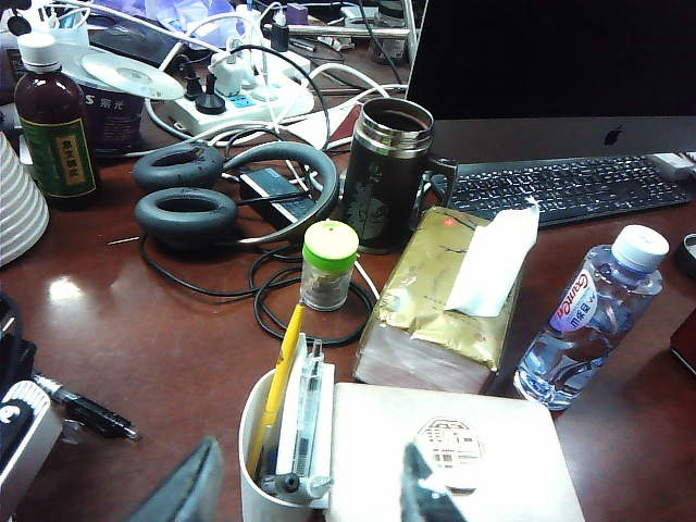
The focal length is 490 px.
If I'm looking through this camera, how far away is the spot at pixel 433,345 in cm?
37.6 centimetres

How far back from the lens is the spot at pixel 600,505 in cm?
39.4 centimetres

how far apart the spot at pixel 676,127 and the spot at pixel 433,345
(Unit: cm)
59.1 centimetres

Quick sanity check: the spot at pixel 236,367 more than 20 centimetres out from the camera?
yes

What distance separates the spot at pixel 657,422 from the camera in cm?
46.2 centimetres

